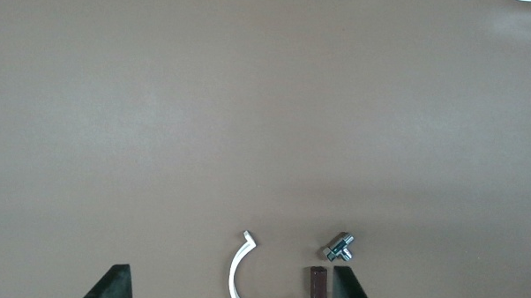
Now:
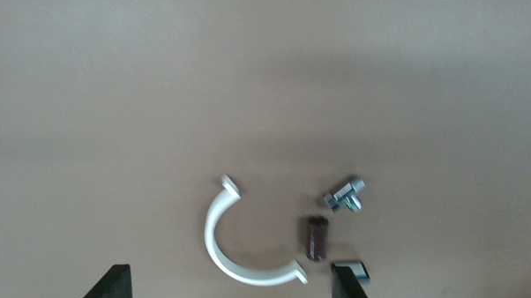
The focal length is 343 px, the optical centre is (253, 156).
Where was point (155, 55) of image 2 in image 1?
[201, 141]
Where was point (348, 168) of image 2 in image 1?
[341, 228]
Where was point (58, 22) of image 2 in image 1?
[139, 119]
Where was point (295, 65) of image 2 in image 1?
[297, 150]
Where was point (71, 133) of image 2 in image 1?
[135, 195]
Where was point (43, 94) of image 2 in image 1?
[120, 167]
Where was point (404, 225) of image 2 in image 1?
[390, 277]
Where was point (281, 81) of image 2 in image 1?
[288, 160]
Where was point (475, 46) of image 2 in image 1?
[423, 137]
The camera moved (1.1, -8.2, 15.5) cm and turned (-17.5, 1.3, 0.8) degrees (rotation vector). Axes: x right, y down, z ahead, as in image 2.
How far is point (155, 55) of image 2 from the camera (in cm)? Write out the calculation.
In image 1: (201, 141)
Lens distortion: small
Corrected for the turn = (201, 141) rotated by (17.5, -1.3, -0.8) degrees = (188, 32)
Disparity in x = 188 - 155 = 33 px
Pixels from centre = 188 - 253 = -65 px
Depth = (focal length * move right - pixels from centre * move ahead) / disparity = (343 * 1.1 - (-65) * 15.5) / 33 = (377.3 - (-1007.5)) / 33 = 1384.8 / 33 = 42.0 cm
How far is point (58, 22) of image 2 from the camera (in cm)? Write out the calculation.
In image 1: (139, 119)
Lens distortion: small
Corrected for the turn = (139, 119) rotated by (17.5, -1.3, -0.8) degrees = (119, 7)
Disparity in x = 119 - 58 = 61 px
Pixels from centre = 119 - 253 = -134 px
Depth = (focal length * move right - pixels from centre * move ahead) / disparity = (343 * 1.1 - (-134) * 15.5) / 61 = (377.3 - (-2077)) / 61 = 2454.3 / 61 = 40.2 cm
